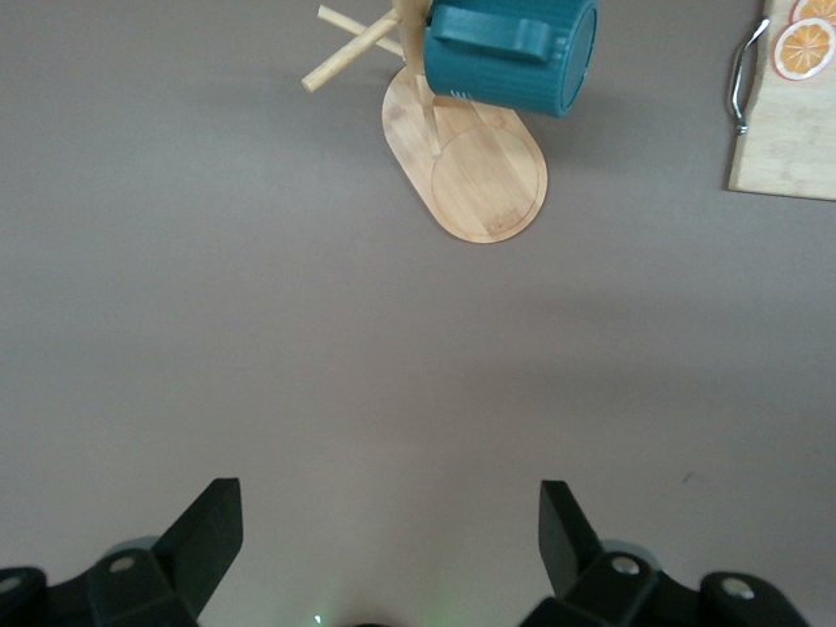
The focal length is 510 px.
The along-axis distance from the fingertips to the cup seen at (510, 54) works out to 6.4 inches.
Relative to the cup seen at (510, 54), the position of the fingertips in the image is lower.
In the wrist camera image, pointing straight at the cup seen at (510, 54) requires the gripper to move up.
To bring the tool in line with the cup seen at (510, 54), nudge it right.
